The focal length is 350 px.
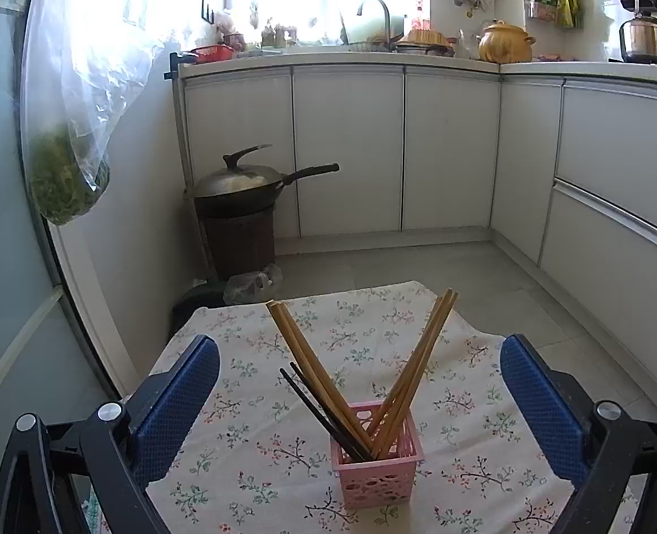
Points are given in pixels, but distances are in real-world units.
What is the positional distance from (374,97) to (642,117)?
0.885 metres

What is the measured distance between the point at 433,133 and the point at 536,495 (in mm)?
1208

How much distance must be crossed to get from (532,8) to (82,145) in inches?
70.38

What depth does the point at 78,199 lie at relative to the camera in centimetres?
25.8

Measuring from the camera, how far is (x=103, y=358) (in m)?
0.442

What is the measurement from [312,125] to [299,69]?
0.210 m

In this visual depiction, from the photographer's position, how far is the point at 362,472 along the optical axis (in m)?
0.259

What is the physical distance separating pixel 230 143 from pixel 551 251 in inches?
46.26

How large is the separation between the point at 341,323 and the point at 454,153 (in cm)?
96.2

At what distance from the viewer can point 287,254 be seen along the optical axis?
4.608 ft

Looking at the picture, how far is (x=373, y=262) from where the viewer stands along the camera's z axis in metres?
1.345

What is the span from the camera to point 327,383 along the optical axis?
29.7cm

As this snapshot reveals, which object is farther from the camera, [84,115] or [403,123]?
[403,123]

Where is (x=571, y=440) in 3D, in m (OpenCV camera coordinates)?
(0.058, 0.044, 0.062)

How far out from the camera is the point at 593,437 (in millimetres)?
58

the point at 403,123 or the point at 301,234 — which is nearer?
the point at 403,123

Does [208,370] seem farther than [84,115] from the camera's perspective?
No

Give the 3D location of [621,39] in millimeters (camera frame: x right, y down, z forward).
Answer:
(904, -703, 607)

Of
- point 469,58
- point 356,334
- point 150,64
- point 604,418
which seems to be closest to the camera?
point 604,418

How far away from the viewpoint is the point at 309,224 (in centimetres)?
134.7

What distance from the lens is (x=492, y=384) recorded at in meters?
0.436

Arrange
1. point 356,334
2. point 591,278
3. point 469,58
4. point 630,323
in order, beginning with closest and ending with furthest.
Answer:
1. point 356,334
2. point 630,323
3. point 591,278
4. point 469,58

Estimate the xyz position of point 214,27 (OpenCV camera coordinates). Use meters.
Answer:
(-0.592, -1.143, 1.339)
